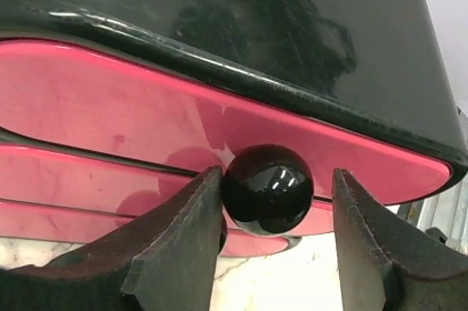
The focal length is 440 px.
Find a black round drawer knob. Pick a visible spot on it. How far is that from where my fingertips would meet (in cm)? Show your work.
Where the fingertips would meet: pixel (277, 178), depth ≈ 14.9 cm
Black round drawer knob: pixel (268, 188), depth ≈ 13.1 cm
Ahead = object depth - fingertip depth = 13.1 - 14.9 = -1.8 cm
Right of the fingertips ≈ -0.2 cm
Down from the fingertips ≈ 0.1 cm
Total distance = sqrt(ahead^2 + right^2 + down^2) = sqrt((-1.8)^2 + (-0.2)^2 + 0.1^2) = 1.8 cm
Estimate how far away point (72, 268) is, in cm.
6.8
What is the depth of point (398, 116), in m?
0.153
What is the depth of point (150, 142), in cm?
13.3
